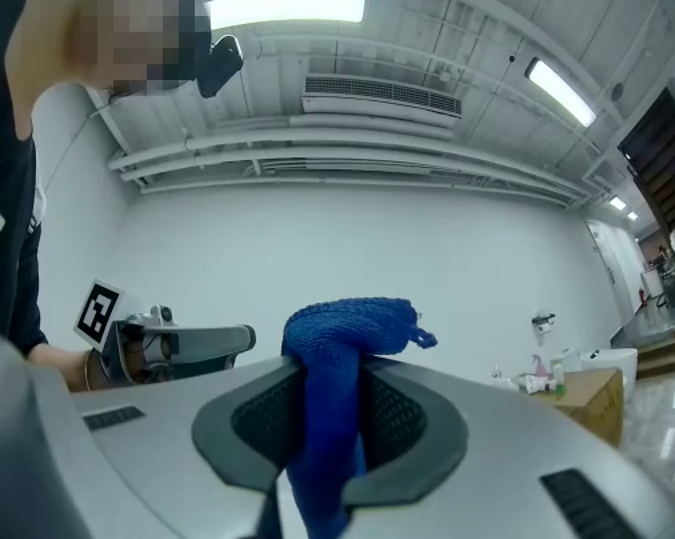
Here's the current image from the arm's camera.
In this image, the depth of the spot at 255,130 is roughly 51.4 inches.
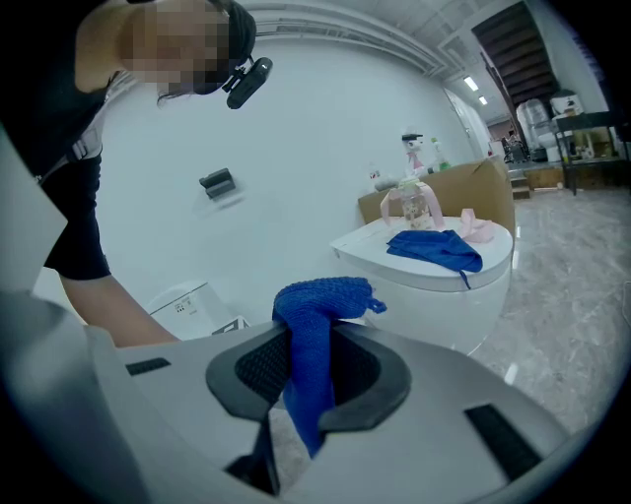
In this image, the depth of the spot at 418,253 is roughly 13.2 inches.
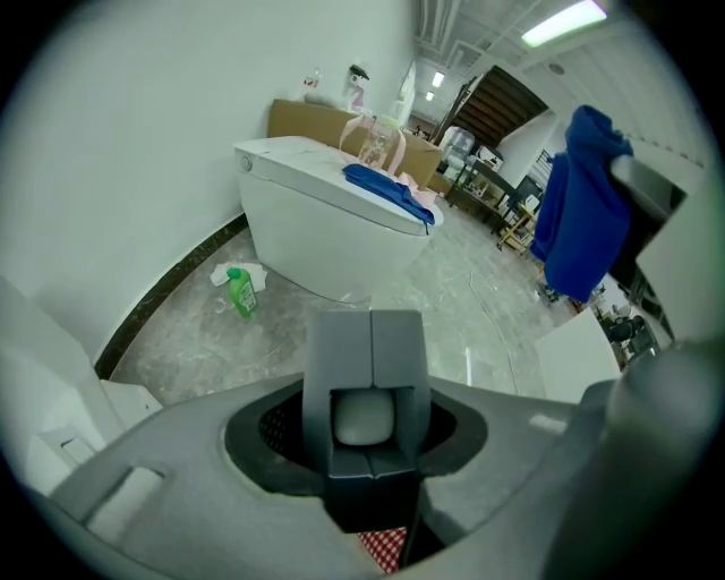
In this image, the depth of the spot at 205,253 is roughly 26.1 inches.
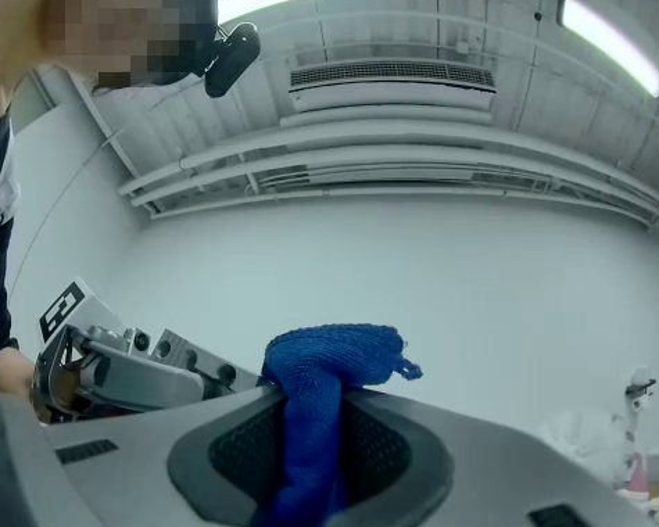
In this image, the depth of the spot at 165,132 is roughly 58.0 inches.
